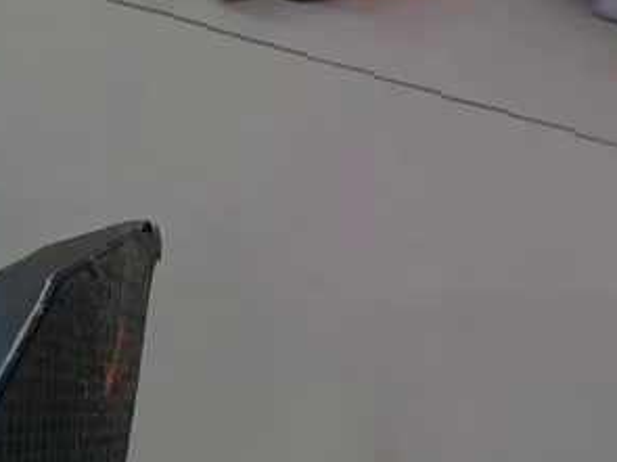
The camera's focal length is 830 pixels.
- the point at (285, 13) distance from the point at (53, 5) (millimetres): 93
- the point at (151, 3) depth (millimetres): 343
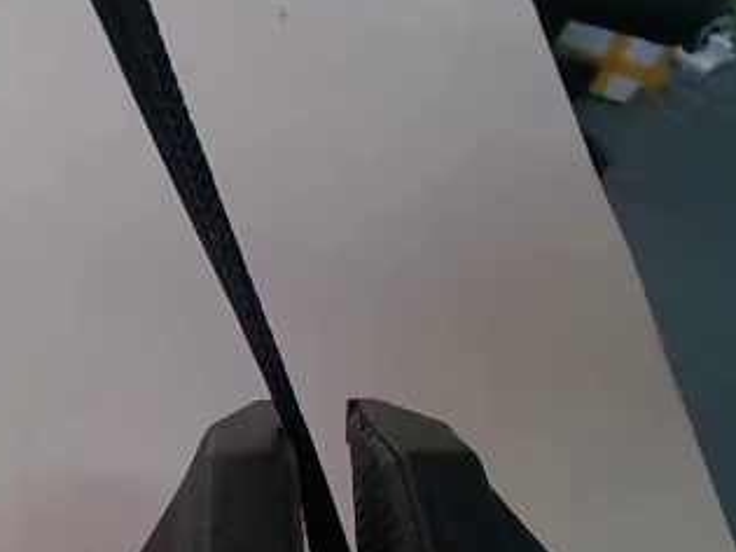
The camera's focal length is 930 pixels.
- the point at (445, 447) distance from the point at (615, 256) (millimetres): 152
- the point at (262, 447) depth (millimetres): 81
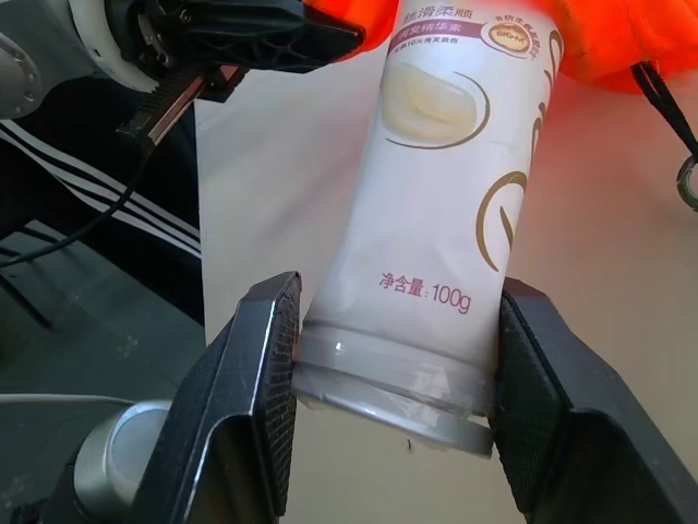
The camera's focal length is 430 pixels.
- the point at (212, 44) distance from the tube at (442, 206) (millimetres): 129
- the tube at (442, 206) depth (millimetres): 87
